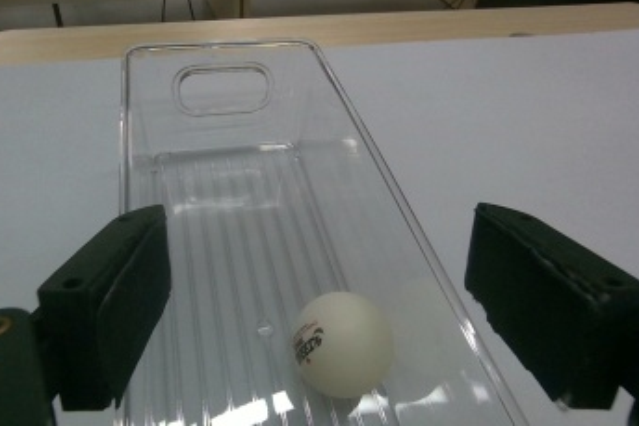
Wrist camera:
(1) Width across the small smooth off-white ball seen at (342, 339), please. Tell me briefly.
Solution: Roughly 3.8 centimeters.
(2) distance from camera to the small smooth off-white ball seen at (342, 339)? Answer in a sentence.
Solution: I'd say 14.7 centimeters.
